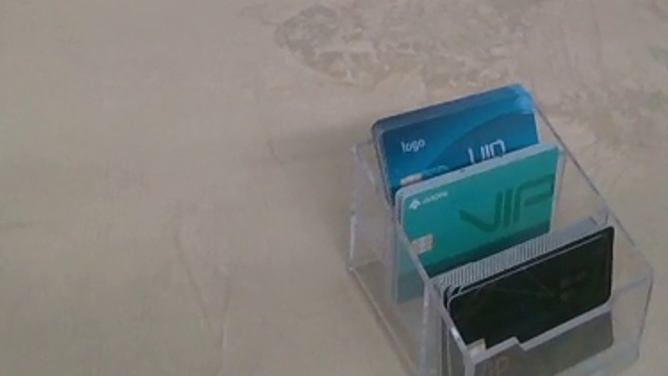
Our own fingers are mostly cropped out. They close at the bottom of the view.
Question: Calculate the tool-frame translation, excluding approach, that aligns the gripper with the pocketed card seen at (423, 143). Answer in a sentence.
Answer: The alignment correction needed for the pocketed card seen at (423, 143) in the gripper's own frame is 4.1 cm right and 7.6 cm down.

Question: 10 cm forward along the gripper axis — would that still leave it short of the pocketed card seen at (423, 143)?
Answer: Yes.

